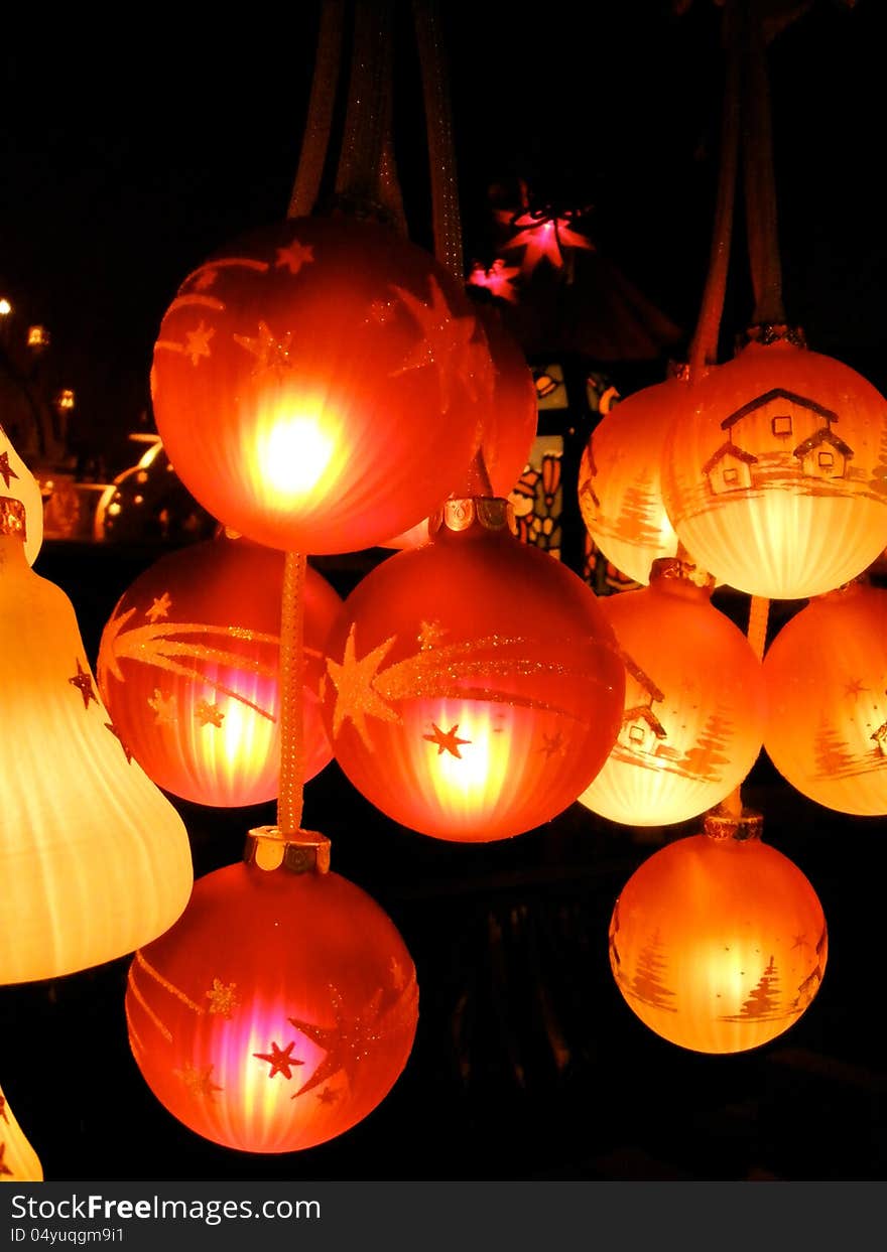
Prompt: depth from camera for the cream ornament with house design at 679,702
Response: About 0.529 metres from the camera.

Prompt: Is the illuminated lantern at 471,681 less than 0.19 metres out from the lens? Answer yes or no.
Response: No.

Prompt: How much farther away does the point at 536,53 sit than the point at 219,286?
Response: Just about 0.204 metres.

